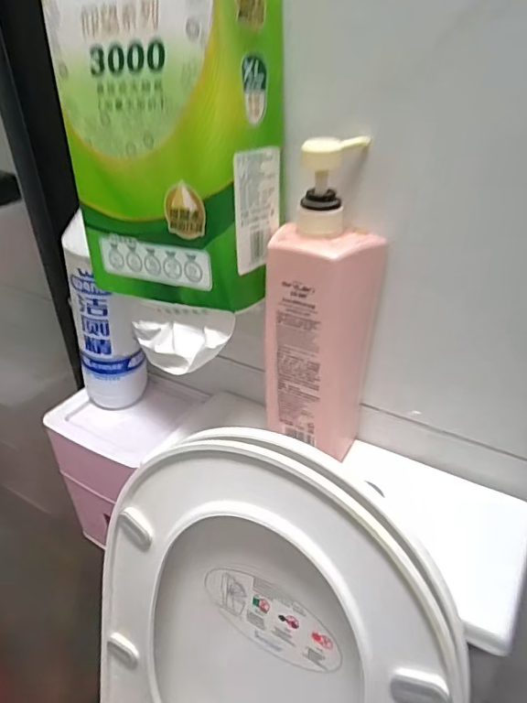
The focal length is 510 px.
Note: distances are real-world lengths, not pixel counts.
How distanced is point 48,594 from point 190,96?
3.417 ft

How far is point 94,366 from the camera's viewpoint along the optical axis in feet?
1.927

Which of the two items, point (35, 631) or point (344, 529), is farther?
point (35, 631)

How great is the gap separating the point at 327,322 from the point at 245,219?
0.103 metres

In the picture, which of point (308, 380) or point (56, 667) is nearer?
point (308, 380)

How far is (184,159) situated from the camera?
37.5 centimetres

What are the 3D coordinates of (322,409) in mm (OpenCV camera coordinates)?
(52, 51, 456)

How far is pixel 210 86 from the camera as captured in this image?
34.2cm

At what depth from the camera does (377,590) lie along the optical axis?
36.1 cm

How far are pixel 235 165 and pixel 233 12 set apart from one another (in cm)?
9.4

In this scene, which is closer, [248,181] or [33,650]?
[248,181]

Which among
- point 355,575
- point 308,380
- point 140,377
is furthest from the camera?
point 140,377

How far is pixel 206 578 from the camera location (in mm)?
497

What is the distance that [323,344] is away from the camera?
0.422m

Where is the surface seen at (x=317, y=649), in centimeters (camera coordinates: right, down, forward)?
(4.7, 25.7, 44.3)

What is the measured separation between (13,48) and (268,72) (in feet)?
0.986

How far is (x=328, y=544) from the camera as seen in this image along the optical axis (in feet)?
1.238

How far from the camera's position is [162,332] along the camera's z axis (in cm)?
47.1

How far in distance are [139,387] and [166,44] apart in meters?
0.399

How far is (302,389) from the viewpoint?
0.457m

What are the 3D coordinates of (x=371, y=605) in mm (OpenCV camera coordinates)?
(77, 180, 365)

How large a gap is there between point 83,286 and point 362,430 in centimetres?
32.2

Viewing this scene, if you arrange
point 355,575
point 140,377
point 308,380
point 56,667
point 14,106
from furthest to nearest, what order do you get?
point 56,667 → point 140,377 → point 14,106 → point 308,380 → point 355,575
